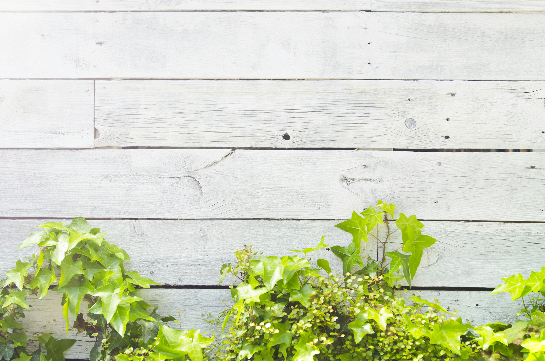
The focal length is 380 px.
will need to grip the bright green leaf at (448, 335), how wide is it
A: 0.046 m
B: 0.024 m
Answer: A
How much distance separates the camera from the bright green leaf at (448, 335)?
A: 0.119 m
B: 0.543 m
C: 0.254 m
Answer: B
